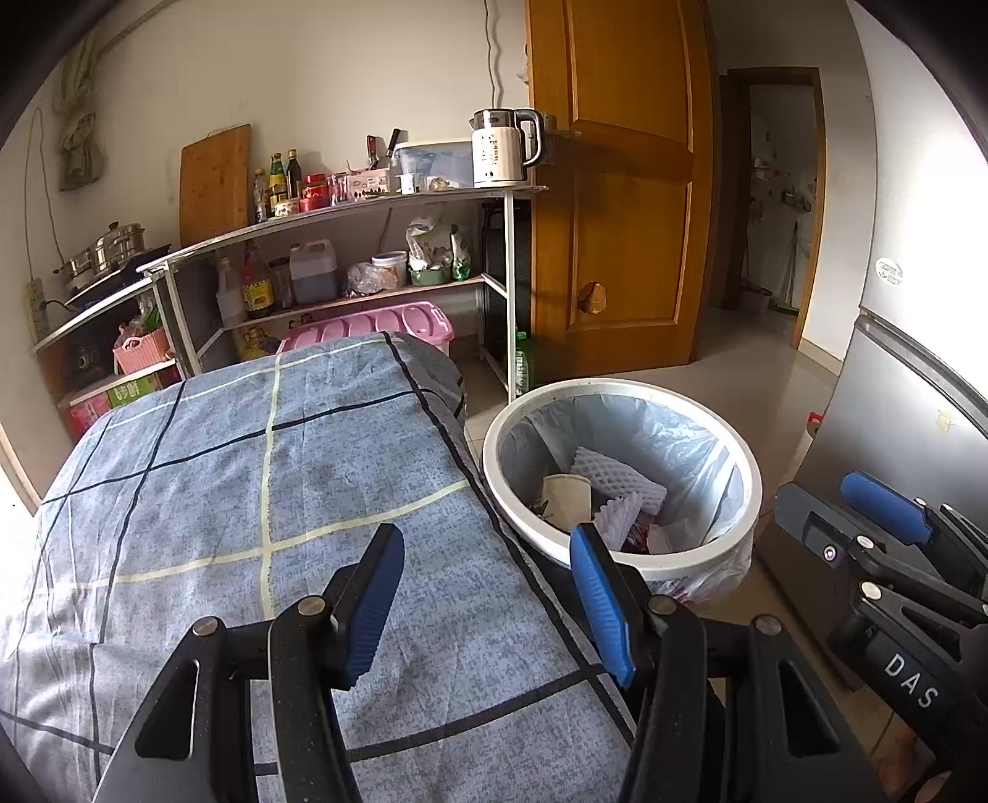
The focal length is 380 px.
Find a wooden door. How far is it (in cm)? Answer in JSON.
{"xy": [617, 186], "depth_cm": 104.2}
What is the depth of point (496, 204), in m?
1.248
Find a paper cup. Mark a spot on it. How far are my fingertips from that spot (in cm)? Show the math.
Where the fingertips would meet: pixel (489, 531), depth ≈ 13.1 cm
Paper cup: pixel (564, 496), depth ≈ 35.2 cm
Forward = object depth - fingertip depth = 35.2 - 13.1 = 22.1 cm
Right of the fingertips ≈ 7.1 cm
Down from the fingertips ≈ 2.6 cm
Straight-line distance = √(forward² + right² + down²) = √(22.1² + 7.1² + 2.6²) = 23.4 cm
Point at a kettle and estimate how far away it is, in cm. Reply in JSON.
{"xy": [502, 149], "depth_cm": 78.7}
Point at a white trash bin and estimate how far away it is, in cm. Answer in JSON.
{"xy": [751, 468], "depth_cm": 26.9}
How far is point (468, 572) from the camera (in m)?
0.214
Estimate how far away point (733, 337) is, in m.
1.885
